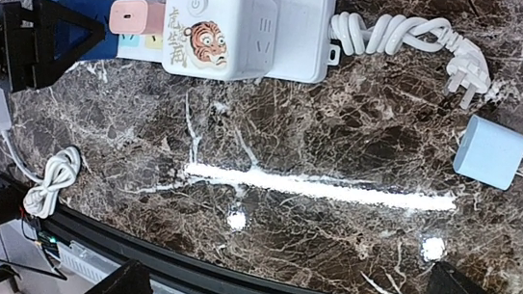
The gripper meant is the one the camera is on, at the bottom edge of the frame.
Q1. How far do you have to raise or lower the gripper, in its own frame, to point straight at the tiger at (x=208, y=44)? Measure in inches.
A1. 1.8 in up.

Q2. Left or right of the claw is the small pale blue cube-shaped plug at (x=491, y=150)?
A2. Right.

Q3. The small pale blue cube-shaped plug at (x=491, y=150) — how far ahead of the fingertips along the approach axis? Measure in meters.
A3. 0.105 m.

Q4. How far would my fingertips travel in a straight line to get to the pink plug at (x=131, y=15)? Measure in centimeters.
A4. 22.0 cm.

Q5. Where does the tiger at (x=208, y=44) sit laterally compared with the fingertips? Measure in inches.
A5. 1.9 in to the left.

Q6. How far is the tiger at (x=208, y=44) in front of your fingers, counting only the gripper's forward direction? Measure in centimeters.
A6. 12.2 cm.

